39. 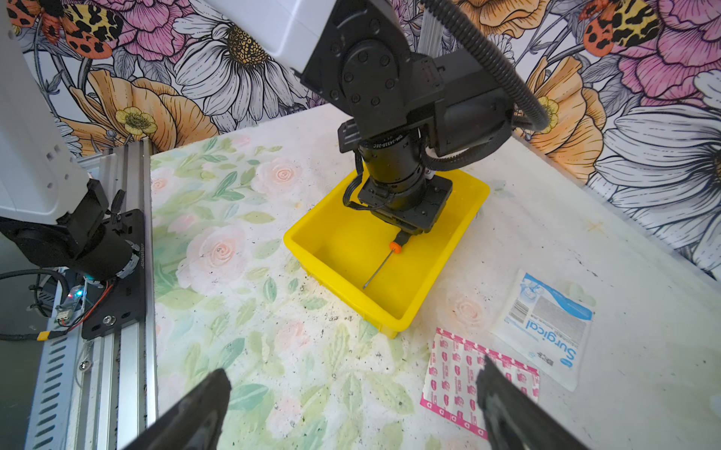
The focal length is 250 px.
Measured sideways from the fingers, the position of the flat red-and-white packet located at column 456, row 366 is 125 mm right.
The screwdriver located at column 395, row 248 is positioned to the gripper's right.
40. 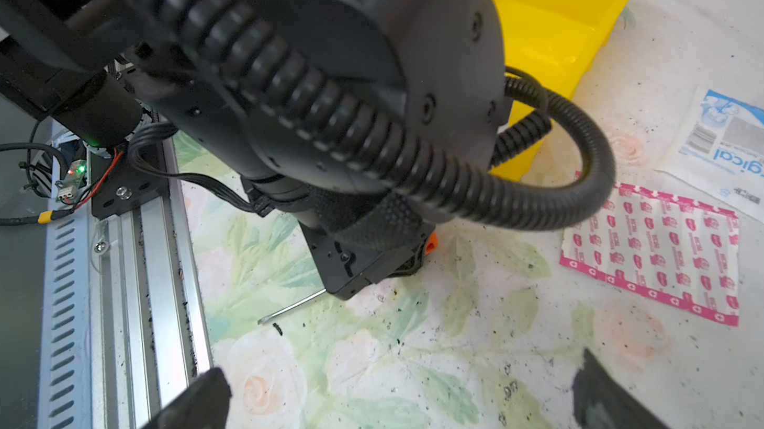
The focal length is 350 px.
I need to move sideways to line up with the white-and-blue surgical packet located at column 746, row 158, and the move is 290 mm right.
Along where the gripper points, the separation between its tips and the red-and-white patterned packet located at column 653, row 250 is 154 mm.
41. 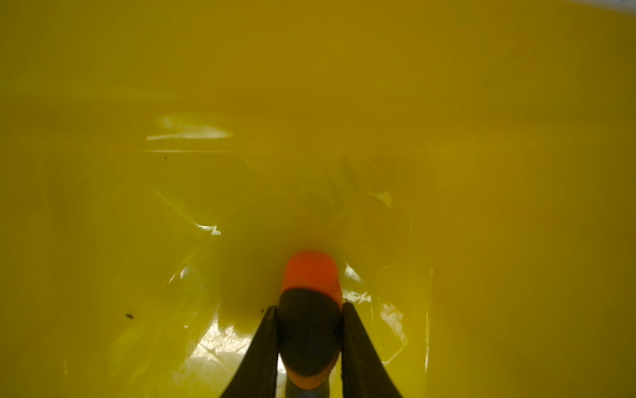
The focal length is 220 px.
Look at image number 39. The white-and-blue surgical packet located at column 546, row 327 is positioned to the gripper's right.
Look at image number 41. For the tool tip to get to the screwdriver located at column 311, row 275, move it 1 mm right, 24 mm up and 1 mm forward.
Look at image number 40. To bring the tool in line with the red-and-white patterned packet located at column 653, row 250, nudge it right.
